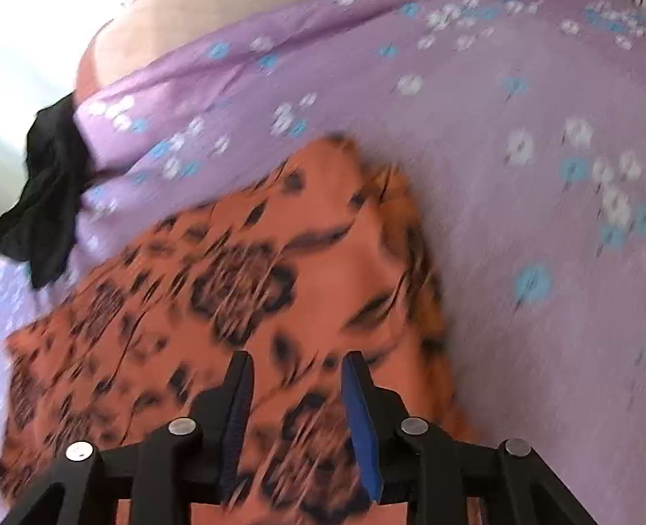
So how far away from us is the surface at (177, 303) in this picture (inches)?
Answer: It's roughly 8.8 in from the lens.
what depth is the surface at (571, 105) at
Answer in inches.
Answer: About 7.3 in.
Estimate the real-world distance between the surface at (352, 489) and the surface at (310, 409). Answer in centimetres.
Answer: It comes to 4.5 cm.
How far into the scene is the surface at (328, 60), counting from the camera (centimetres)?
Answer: Close to 33.4 cm.
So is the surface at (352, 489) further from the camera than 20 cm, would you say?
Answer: no
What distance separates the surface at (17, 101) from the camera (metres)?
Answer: That's 0.537 m.
